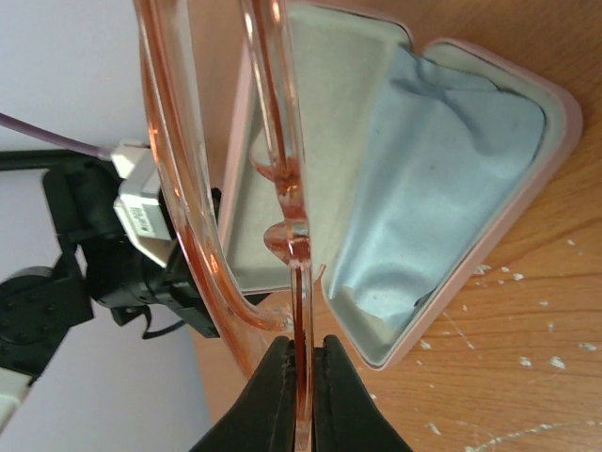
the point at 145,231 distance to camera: 22 centimeters
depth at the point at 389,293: 19 centimeters
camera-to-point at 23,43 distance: 46 centimeters
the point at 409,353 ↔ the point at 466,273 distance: 7 centimeters
